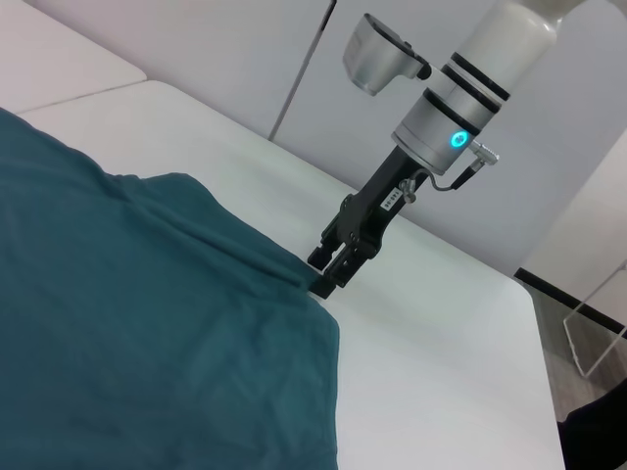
the spot at pixel (218, 74) camera distance: 797 mm
est. distance the spot at pixel (529, 127) to the spot at pixel (218, 74): 399 mm
the spot at pixel (581, 240) → the spot at pixel (313, 372) length: 2348 mm
closer one (the spot at pixel (529, 127), the spot at pixel (154, 189)): the spot at pixel (154, 189)
the spot at pixel (313, 372) depth: 448 mm
the spot at pixel (581, 240) distance from viewpoint: 2502 mm
less depth (the spot at pixel (526, 132) vs the spot at pixel (240, 372)): the spot at pixel (240, 372)
